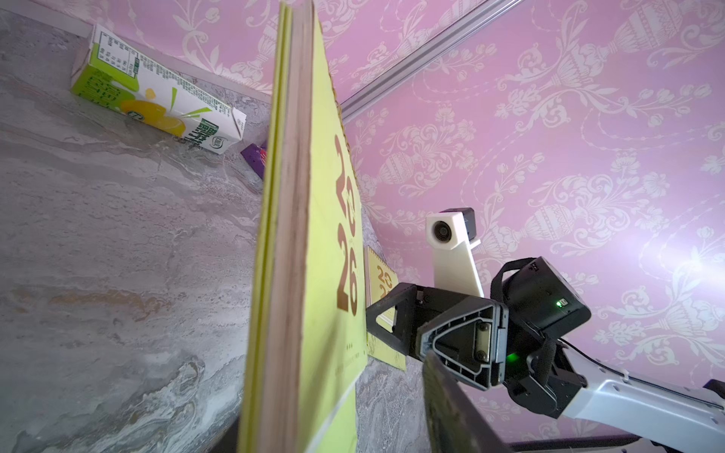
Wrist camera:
**Question:** camera to the spot at pixel column 630, row 203 distance pls
**Answer:** 55 centimeters, roughly.

**Question:** Checking: how far is the green-white carton at column 156, row 97 from my camera right now?
**Answer:** That's 24 centimeters.

**Question:** distance from camera to the spot at pixel column 115, row 160?
**Answer:** Somewhere near 23 centimeters.

